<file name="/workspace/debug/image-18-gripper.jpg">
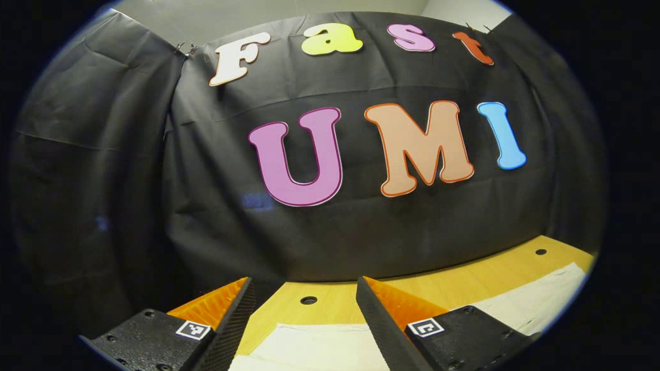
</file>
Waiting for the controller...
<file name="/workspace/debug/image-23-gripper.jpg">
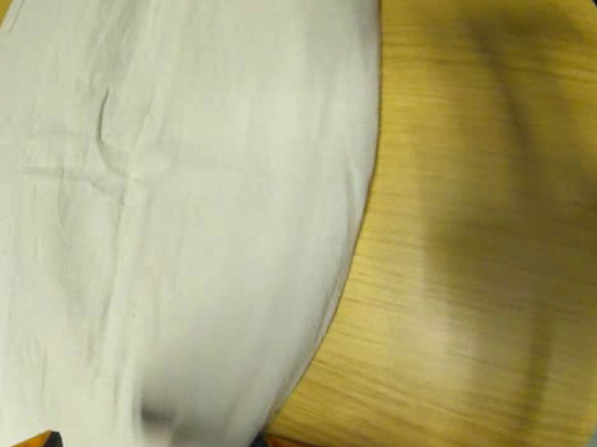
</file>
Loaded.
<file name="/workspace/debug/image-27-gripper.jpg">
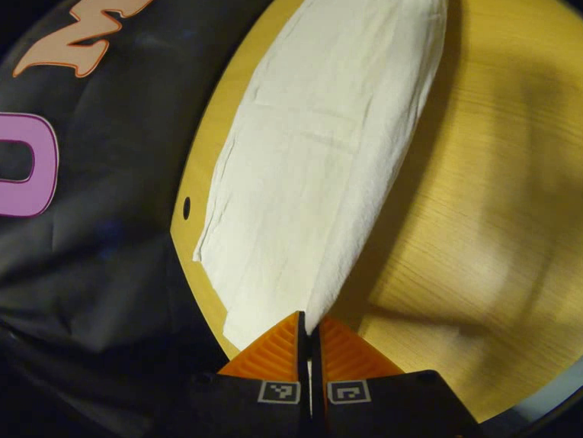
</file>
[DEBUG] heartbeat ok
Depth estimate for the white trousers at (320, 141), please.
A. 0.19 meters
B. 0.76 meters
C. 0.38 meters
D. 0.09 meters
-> A. 0.19 meters
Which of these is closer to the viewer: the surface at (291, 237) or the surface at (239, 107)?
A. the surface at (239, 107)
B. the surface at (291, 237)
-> B. the surface at (291, 237)
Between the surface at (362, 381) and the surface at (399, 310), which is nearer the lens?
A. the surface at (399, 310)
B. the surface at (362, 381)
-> B. the surface at (362, 381)
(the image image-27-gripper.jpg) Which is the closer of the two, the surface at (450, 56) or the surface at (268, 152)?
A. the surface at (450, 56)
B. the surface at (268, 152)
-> A. the surface at (450, 56)
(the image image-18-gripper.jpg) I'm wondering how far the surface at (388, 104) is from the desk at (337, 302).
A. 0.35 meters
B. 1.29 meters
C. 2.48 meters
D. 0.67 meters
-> D. 0.67 meters
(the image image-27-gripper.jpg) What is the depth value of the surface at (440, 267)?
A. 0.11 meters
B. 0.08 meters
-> A. 0.11 meters
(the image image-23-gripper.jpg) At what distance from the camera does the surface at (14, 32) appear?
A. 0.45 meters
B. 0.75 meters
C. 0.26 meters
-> C. 0.26 meters
